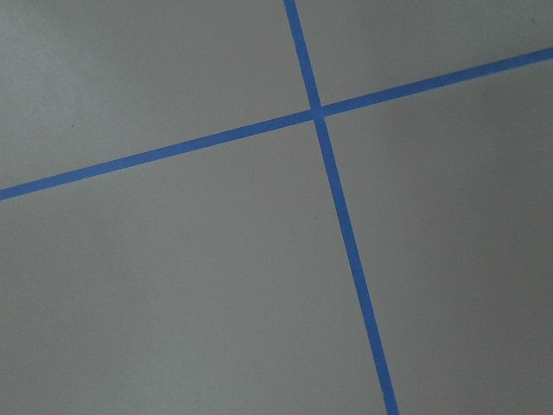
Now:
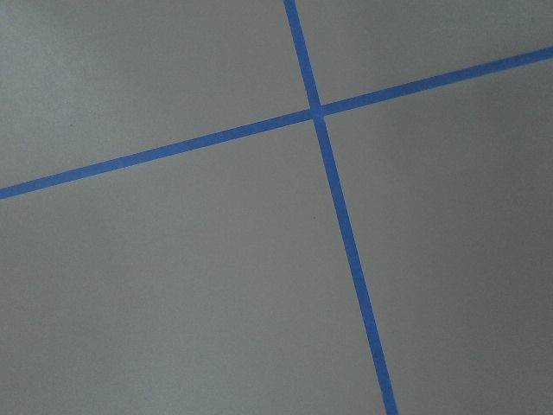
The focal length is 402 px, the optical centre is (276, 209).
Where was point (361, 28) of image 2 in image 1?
[362, 28]
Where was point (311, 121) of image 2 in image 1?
[312, 122]
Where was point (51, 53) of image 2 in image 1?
[52, 53]
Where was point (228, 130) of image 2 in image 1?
[229, 130]
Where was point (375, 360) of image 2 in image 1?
[376, 360]
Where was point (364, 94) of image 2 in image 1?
[364, 95]
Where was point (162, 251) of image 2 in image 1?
[163, 251]
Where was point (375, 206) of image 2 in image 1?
[376, 206]
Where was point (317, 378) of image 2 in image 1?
[318, 378]
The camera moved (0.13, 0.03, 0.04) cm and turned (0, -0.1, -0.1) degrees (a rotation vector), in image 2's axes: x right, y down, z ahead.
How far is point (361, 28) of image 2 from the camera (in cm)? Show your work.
Same point in image 1: (362, 28)
Lens distortion: small
Without the rotation = (362, 28) rotated by (0, 0.1, 0.1) degrees = (363, 28)
Parallax in x = 363 − 361 = 2 px, too small to triangulate
Depth ≈ 36.5 cm
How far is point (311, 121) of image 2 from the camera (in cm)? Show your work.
Same point in image 1: (312, 122)
Lens distortion: small
Without the rotation = (312, 122) rotated by (0, 0.1, 0.1) degrees = (313, 122)
Parallax in x = 313 − 311 = 2 px, too small to triangulate
Depth ≈ 36.5 cm
